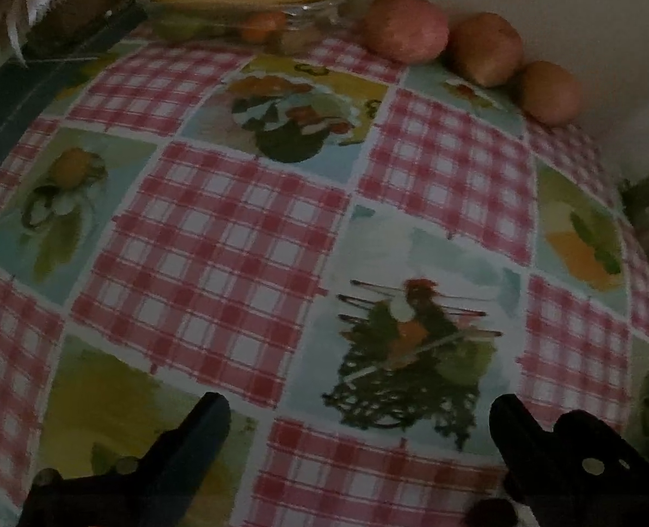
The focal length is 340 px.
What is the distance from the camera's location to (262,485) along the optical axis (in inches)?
4.89

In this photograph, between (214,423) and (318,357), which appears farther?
(318,357)

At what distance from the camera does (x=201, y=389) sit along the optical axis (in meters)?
0.138

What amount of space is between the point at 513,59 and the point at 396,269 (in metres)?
0.250

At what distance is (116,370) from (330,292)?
0.116 metres

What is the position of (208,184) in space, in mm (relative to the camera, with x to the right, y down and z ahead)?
(-67, -47, 182)

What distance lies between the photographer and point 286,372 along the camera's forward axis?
0.147 m

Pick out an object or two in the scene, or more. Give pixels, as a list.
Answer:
- glass dish [318,8]

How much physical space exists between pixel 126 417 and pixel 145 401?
0.014 metres

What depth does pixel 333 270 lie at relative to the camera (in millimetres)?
171

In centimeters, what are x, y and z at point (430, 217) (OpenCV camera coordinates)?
(6.3, -2.8, 19.2)

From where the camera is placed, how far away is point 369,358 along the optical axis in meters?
0.155

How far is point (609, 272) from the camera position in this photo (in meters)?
0.203

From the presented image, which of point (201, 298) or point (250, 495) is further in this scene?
point (201, 298)

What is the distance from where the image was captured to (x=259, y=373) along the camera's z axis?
145 mm

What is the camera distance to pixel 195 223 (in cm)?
17.1

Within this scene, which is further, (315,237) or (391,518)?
(315,237)

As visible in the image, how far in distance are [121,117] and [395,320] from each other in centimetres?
23.5
